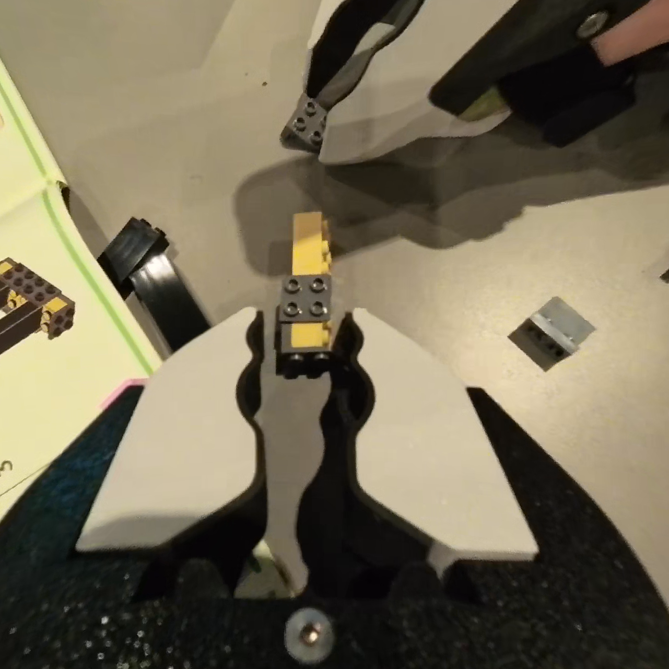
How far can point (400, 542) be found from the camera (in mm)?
68

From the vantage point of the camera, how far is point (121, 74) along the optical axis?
0.641ft

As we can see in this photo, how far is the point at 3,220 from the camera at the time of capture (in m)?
0.158

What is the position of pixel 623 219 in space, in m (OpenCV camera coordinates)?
(0.097, -0.039, 0.153)

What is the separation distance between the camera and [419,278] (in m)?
0.152

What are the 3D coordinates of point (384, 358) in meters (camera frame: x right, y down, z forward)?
(0.012, 0.006, 0.105)

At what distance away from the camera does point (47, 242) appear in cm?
14.8

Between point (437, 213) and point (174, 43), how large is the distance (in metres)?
0.154

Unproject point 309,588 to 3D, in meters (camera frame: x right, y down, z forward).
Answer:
(-0.008, 0.076, 0.124)

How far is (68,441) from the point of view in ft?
0.458

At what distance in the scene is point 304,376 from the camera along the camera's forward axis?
0.144 meters

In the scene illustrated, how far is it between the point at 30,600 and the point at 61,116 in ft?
0.704

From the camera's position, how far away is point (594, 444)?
0.131m

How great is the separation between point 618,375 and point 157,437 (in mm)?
135

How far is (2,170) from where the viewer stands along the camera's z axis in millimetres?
180
